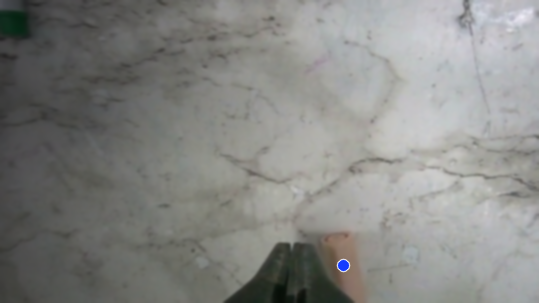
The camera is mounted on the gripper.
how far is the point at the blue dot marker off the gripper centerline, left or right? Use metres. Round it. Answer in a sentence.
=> Centering the tool tip on the point at the blue dot marker calls for a sideways translation of 0.02 meters to the right.
